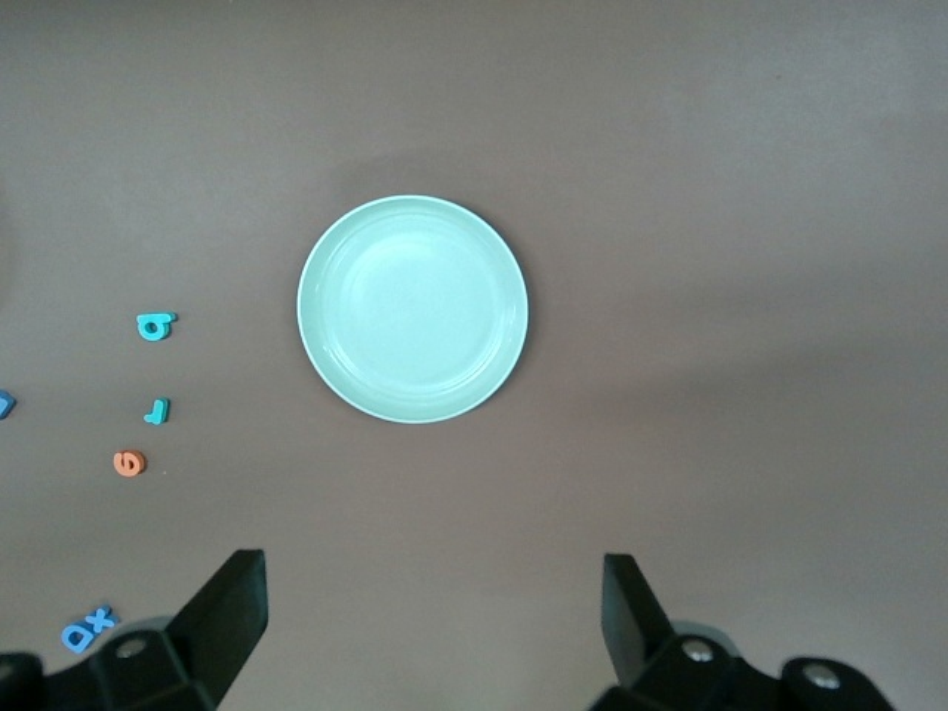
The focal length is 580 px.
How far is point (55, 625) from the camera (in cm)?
60.5
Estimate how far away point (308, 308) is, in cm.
49.8
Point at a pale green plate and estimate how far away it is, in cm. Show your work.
Position in the image: (412, 310)
Edge pixels: (296, 309), (529, 309)
Size in the image = 529 - 296 = 233 px
True size ~ 20.0 cm
Depth = focal length * true size / size in the image = 580 * 20.0 / 233 = 49.8 cm
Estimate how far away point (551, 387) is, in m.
0.532
